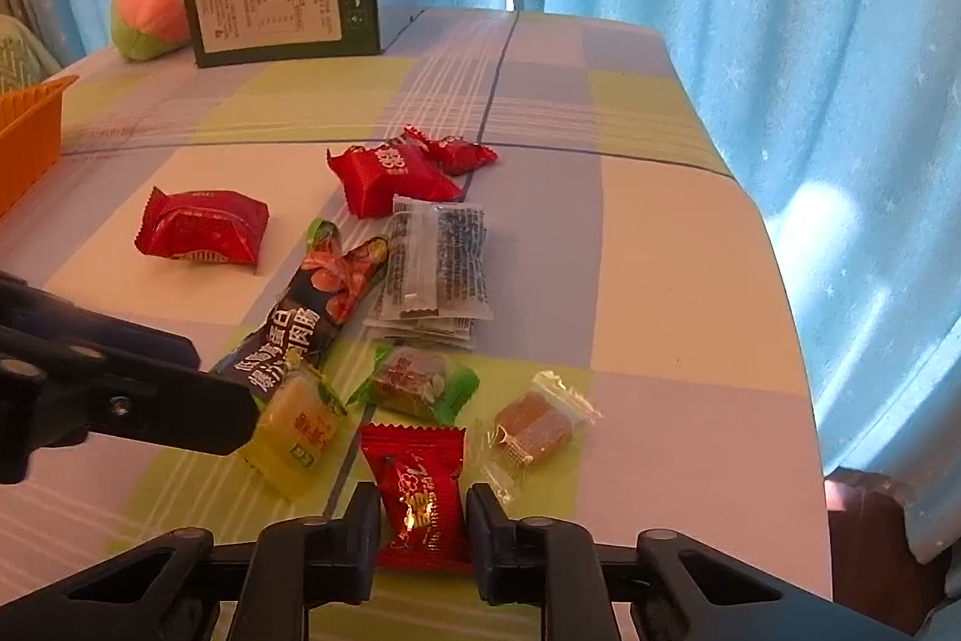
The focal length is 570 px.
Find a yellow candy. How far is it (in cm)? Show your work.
Pixel: (299, 433)
Endpoints: (267, 483), (323, 380)
Apparent size = sqrt((323 - 267)^2 + (483 - 380)^2) = 117 px
Actual size: about 4.0 cm
Depth = focal length * actual size / apparent size = 570 * 4.0 / 117 = 19.5 cm
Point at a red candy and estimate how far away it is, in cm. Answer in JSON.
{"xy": [419, 493], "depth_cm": 14.2}
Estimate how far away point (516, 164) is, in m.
0.319
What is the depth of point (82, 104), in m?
0.488
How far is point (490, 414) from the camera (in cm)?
20.3
